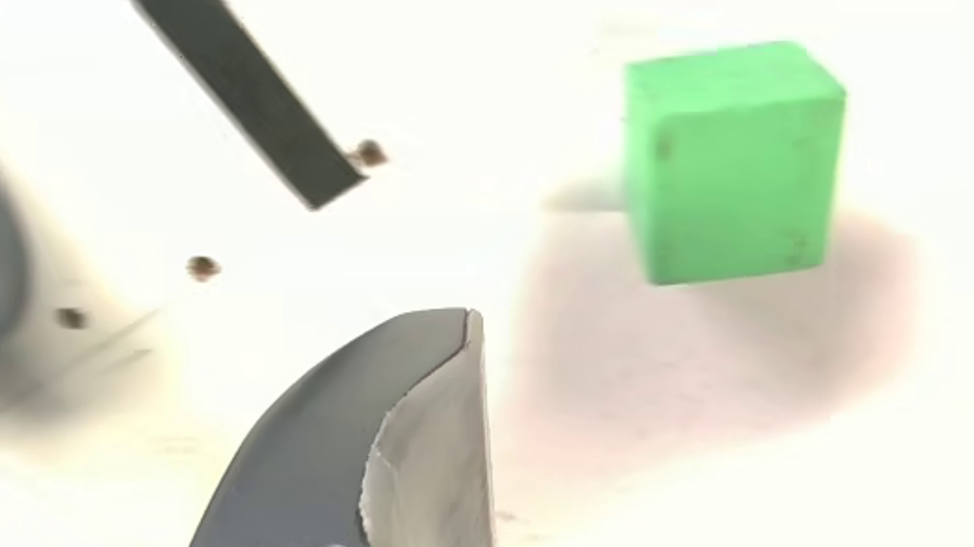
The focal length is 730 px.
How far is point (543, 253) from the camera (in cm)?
20.9
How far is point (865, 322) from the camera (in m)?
0.220
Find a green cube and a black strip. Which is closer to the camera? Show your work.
Green cube: pixel (733, 136), depth ≈ 14.6 cm
Black strip: pixel (179, 2), depth ≈ 17.0 cm
Compare the depths: 14.6 < 17.0
Closer: green cube
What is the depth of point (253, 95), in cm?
18.3
